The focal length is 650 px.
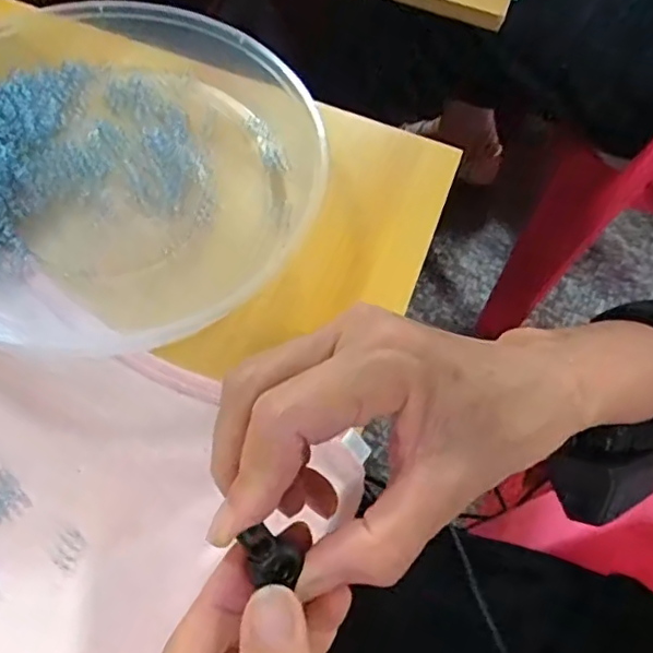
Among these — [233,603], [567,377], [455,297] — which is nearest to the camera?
[233,603]

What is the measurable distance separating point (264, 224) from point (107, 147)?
0.104 m

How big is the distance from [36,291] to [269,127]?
16.3 centimetres

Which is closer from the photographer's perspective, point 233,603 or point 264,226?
point 233,603

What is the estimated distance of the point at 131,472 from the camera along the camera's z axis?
0.953 feet

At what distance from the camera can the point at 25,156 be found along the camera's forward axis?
0.350 meters

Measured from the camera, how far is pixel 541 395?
0.227m

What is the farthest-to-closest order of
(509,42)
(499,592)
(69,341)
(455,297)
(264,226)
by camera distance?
(455,297) → (509,42) → (499,592) → (264,226) → (69,341)

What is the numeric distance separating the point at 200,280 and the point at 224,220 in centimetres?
3.9

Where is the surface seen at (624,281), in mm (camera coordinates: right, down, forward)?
(455, -69, 1044)

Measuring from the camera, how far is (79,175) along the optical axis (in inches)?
13.80

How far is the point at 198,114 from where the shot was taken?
0.386m

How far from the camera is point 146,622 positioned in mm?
266

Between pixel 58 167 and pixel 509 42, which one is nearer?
pixel 58 167

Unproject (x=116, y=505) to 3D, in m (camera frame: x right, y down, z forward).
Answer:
(-0.094, 0.080, 0.283)

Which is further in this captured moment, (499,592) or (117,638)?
(499,592)

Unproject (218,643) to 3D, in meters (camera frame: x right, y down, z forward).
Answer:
(-0.034, 0.100, 0.201)

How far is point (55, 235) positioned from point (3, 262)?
30 mm

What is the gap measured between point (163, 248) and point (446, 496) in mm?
204

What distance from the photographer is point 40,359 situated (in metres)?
0.306

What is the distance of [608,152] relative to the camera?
697 millimetres

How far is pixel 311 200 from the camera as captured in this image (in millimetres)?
361

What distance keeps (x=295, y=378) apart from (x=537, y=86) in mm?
547
